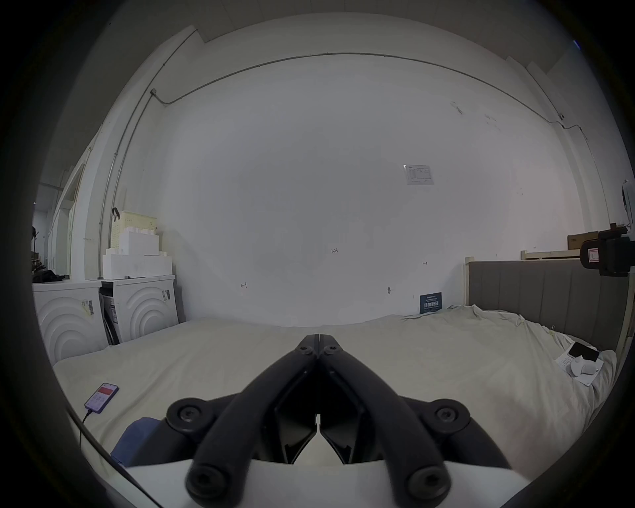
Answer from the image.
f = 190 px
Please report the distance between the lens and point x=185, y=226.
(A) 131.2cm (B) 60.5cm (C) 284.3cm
(A)

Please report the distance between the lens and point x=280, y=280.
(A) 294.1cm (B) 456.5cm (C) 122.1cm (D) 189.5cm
(C)

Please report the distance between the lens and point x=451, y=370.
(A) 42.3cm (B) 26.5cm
(A)

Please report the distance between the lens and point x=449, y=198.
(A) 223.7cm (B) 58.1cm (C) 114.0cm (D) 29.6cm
(C)

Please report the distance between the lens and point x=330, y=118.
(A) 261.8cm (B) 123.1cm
(B)

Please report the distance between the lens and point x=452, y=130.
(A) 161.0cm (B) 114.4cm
(B)

